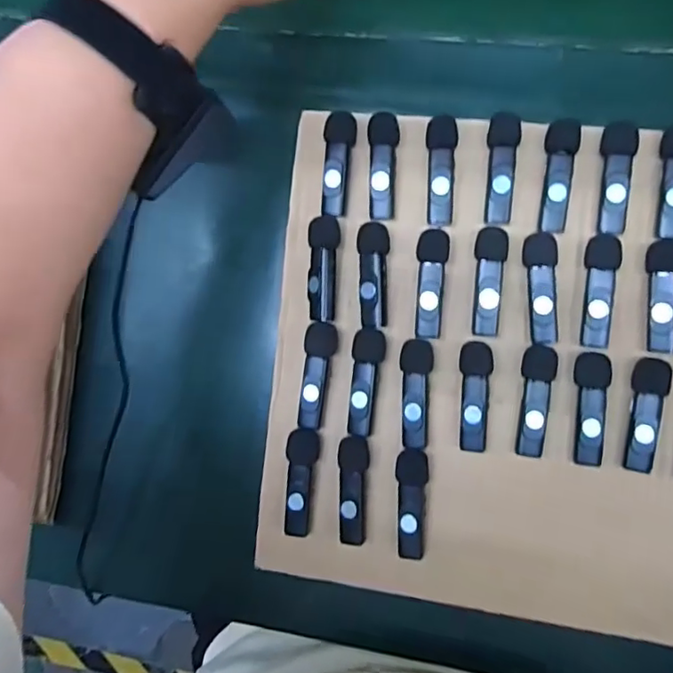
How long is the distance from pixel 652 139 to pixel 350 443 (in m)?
0.252

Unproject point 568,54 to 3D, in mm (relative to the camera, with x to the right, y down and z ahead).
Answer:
(156, -189, 365)

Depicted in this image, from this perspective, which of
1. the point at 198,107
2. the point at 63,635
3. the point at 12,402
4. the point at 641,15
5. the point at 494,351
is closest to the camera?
the point at 12,402

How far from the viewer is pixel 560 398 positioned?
0.332 meters

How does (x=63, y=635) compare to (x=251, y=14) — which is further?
(x=63, y=635)

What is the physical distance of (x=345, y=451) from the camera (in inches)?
13.54

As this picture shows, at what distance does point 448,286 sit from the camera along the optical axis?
0.344 metres

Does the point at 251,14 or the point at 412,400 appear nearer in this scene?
the point at 412,400

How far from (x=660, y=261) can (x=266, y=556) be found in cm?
29.7

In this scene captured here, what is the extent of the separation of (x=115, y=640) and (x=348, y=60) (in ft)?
3.931

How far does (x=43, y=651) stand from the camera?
1.145 metres

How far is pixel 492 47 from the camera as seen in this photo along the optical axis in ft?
1.239

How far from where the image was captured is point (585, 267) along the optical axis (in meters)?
0.322

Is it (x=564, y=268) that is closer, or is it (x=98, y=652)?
(x=564, y=268)

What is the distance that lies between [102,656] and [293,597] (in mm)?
984

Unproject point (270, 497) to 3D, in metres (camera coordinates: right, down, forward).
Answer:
(-0.041, 0.103, 0.363)

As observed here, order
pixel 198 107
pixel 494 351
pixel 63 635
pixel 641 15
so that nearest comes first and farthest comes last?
pixel 198 107
pixel 494 351
pixel 641 15
pixel 63 635

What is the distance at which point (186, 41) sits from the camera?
0.265m

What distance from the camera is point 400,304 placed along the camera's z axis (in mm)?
352

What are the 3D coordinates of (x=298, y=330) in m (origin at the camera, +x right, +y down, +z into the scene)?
(-0.024, -0.004, 0.366)

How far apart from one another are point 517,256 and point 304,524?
209 millimetres

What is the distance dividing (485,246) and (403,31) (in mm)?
182

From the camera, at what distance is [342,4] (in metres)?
0.397
